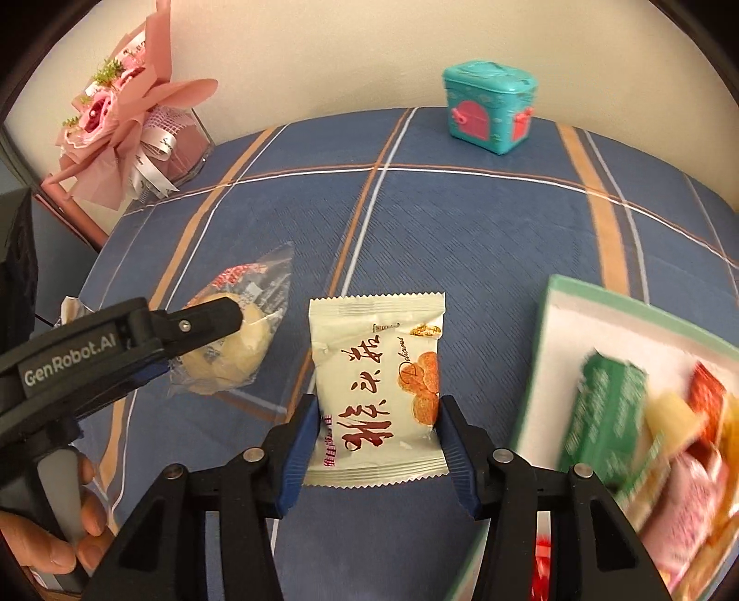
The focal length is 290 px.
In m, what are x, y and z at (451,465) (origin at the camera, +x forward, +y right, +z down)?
(0.090, 0.028, 0.050)

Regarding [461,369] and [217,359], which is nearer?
[217,359]

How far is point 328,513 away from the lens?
0.143 metres

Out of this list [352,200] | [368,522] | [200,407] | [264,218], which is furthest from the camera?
[264,218]

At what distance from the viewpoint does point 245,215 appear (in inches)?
10.39

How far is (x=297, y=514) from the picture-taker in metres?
0.145

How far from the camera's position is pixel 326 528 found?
0.456 ft

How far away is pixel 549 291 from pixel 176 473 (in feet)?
0.602

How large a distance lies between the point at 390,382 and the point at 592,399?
0.109 m

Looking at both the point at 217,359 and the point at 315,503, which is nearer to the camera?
the point at 217,359

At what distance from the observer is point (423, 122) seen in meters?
0.272

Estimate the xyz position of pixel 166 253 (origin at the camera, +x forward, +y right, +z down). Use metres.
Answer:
(0.284, -0.267, -0.093)

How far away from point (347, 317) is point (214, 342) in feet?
0.217

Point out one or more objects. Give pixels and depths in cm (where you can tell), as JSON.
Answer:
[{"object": "pink bouquet", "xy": [120, 116]}, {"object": "cream snack packet", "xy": [374, 352], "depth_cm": 11.6}, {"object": "green-rimmed box", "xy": [554, 315], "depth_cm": 15.6}, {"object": "cake", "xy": [231, 365], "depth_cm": 12.7}, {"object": "teal toy house", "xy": [490, 111], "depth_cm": 18.9}]

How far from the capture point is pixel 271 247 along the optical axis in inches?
9.15

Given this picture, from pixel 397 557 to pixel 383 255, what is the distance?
0.659 ft

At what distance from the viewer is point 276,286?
0.467 feet

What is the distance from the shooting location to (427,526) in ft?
0.424
